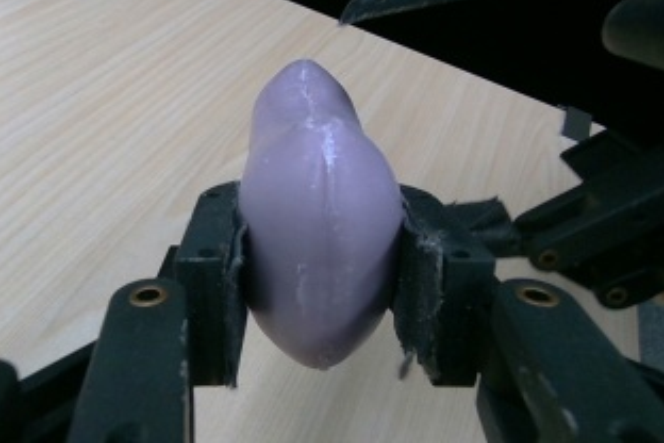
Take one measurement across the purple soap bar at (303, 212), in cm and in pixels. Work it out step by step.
True size: about 3.1 cm
Edges: (239, 202), (399, 228)
Size in the image = sqrt((399 - 239)^2 + (228 - 202)^2) = 162 px
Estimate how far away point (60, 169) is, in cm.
27.8
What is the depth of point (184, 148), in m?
0.307
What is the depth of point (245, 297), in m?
0.090
